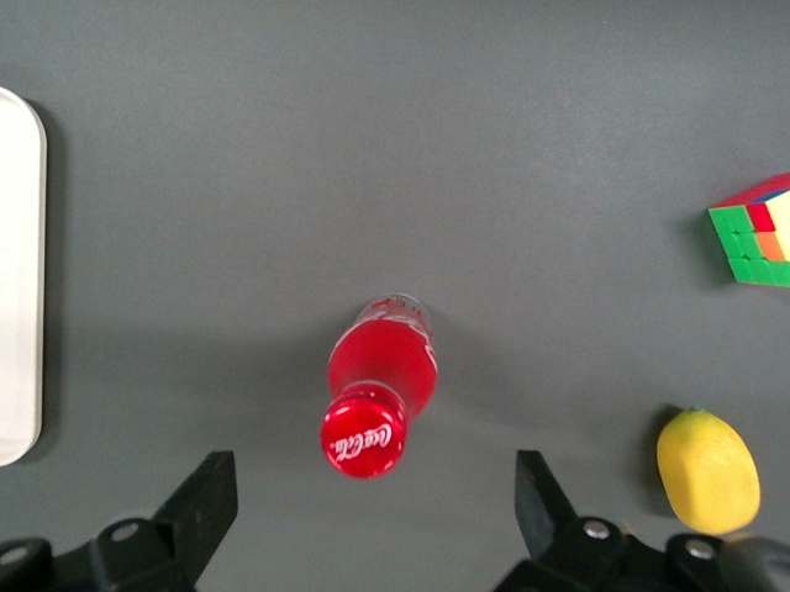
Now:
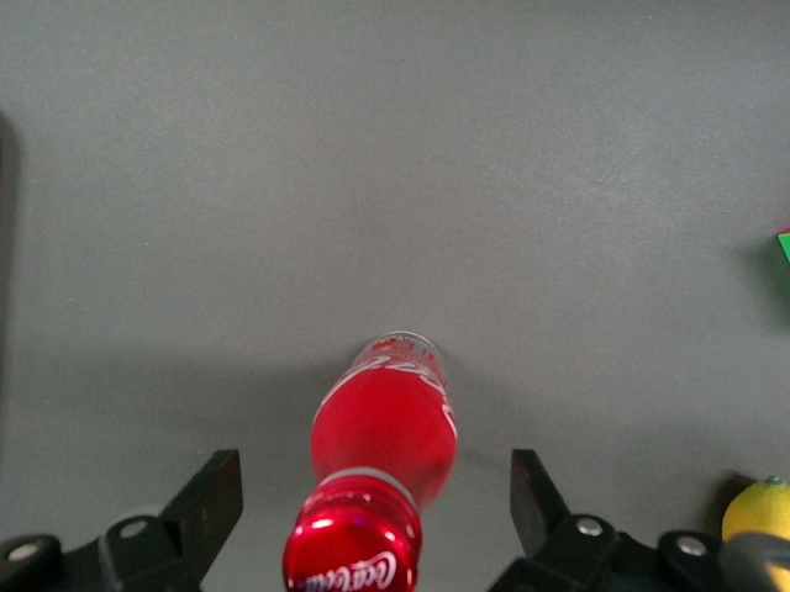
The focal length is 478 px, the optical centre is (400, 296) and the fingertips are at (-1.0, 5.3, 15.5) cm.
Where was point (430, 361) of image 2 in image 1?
[418, 316]
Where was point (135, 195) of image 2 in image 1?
[166, 181]
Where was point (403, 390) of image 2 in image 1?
[395, 334]
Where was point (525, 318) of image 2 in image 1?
[498, 281]
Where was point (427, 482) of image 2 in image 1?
[414, 398]
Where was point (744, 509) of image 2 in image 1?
[673, 432]
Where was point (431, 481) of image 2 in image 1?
[416, 400]
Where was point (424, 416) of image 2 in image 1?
[411, 353]
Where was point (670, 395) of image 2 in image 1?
[618, 342]
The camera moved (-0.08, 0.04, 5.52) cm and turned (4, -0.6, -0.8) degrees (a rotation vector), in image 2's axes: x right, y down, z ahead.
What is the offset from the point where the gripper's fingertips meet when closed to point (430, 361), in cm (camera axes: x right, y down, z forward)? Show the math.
Match in image 1: (418, 316)
Lens distortion: small, but there's too little parallax to triangulate reliably
Estimated depth ≈ 22.5 cm
Right of the camera = (x - centre x) × depth / focal length = (430 - 400) × 22.5 / 478 = 1.4 cm
Down from the camera = (y - centre y) × depth / focal length = (361 - 296) × 22.5 / 478 = 3.1 cm
Offset = (right, down, depth) - fingertips = (1.4, 3.1, 22.5) - (-1.0, 5.3, 15.5) = (2.4, -2.2, 7.0) cm
Would the fingertips close on that exact spot? no
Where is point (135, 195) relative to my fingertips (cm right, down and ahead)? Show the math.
Match in image 1: (166, 181)
Lens distortion: small
With the camera's turn undone = (166, 181) rotated by (-4, 0.6, 0.8) degrees = (177, 213)
Parallax in x = 177 - 135 = 42 px
Pixels from centre = 177 - 400 = -223 px
Depth = (focal length × move right - pixels from centre × move ahead) / parallax = (478 × (-0.08) - (-223) × 5.52) / 42 = (-38.24 - (-1230.96)) / 42 = 1192.72 / 42 = 28.4 cm
Right of the camera ≈ -16.0 cm
Down from the camera ≈ -6.1 cm
Offset = (right, down, depth) - fingertips = (-16.0, -6.1, 28.4) - (-1.0, 5.3, 15.5) = (-15.0, -11.4, 12.9) cm
Would the fingertips close on that exact spot? no
